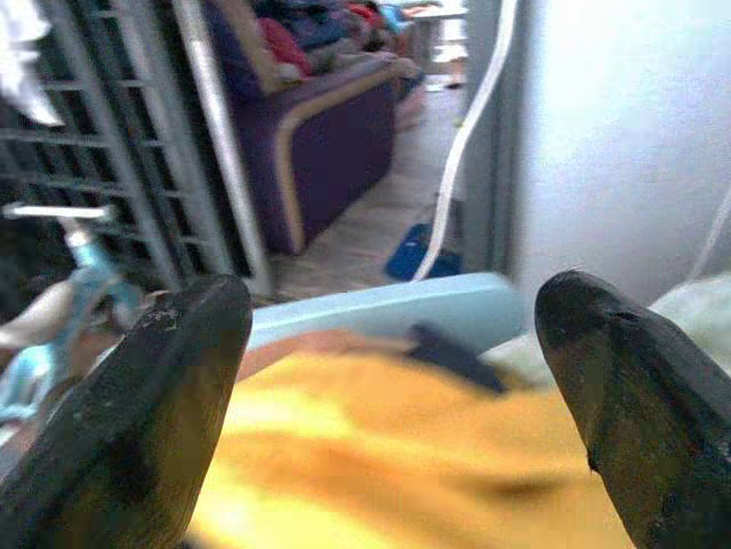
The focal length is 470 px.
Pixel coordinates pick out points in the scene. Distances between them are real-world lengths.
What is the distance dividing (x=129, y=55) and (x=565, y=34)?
852 mm

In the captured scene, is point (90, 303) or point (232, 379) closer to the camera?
point (232, 379)

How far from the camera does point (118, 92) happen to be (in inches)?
39.71

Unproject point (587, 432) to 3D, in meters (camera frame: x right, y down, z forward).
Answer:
(0.040, 0.029, 0.084)

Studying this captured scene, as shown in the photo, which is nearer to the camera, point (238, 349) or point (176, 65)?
point (238, 349)

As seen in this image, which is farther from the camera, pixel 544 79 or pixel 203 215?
pixel 203 215

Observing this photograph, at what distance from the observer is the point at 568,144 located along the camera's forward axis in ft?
2.290

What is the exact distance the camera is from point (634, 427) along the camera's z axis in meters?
0.069

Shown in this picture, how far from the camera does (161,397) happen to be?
6.1 cm

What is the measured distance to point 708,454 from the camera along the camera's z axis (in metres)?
0.057

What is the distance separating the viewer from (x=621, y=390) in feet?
0.235

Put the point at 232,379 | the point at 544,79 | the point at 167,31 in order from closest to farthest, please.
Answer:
the point at 232,379
the point at 544,79
the point at 167,31

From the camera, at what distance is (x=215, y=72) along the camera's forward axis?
1035 millimetres

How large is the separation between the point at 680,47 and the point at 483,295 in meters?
0.473

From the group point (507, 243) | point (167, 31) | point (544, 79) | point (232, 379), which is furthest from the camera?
point (167, 31)

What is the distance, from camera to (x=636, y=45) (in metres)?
0.598

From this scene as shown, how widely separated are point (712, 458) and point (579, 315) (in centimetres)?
3.3

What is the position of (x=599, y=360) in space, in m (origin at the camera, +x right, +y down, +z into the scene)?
(0.039, 0.015, 0.078)

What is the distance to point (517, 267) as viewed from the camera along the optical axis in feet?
2.776

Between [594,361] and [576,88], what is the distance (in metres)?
0.683

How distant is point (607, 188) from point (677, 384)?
0.742 metres

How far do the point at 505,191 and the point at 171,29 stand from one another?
786 mm

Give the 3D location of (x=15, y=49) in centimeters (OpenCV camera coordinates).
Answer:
(-78.9, -49.6, 102.6)
